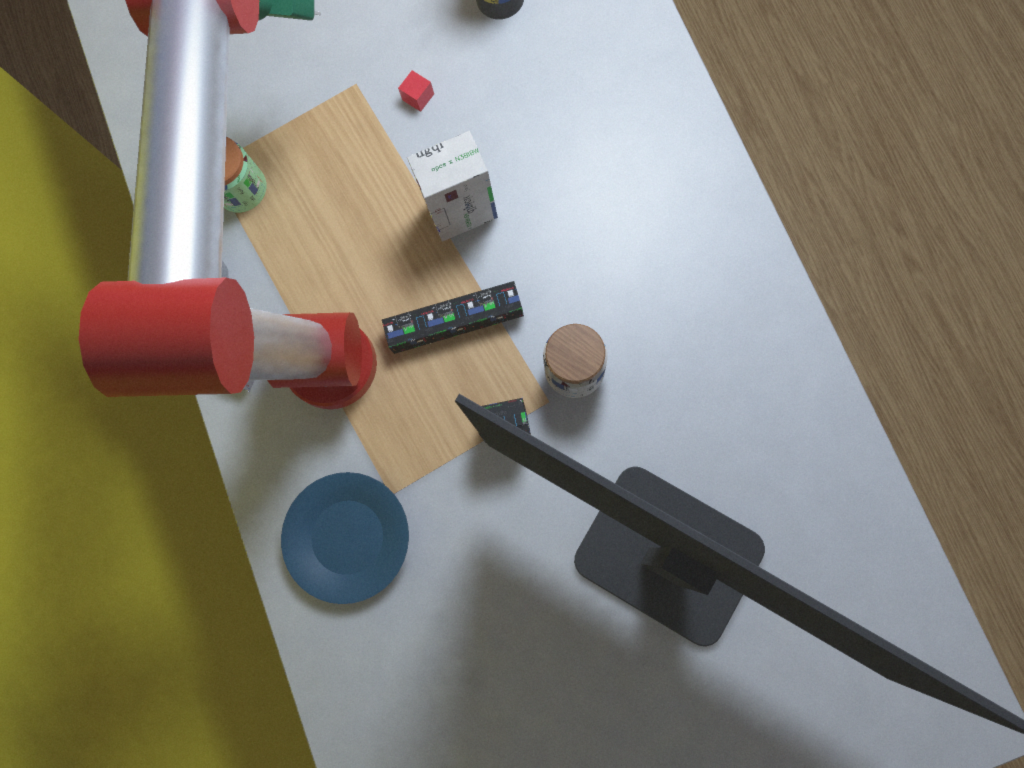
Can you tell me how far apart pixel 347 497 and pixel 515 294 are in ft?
1.214

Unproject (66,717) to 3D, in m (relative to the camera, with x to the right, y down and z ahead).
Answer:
(-0.565, 0.423, 1.101)

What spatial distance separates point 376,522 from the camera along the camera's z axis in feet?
3.974

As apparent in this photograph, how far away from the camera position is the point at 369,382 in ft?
4.057

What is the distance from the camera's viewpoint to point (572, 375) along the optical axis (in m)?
1.132

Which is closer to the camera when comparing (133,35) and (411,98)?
(411,98)

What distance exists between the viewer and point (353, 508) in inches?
47.92

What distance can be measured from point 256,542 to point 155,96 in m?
0.644

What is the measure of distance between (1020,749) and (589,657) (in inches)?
21.99

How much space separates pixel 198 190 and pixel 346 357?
0.383 meters

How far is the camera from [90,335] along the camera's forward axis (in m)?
0.698

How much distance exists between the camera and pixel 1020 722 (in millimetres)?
680

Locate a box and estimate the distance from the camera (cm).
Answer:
(452, 317), 122.2 cm

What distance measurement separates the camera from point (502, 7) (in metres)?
1.323

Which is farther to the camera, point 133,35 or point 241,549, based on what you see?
point 241,549

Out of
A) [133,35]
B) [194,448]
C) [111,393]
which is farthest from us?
[194,448]

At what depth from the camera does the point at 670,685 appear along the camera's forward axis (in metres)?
1.153

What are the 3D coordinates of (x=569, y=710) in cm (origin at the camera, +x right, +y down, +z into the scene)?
(7.6, 43.4, 115.5)

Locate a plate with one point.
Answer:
(344, 538)
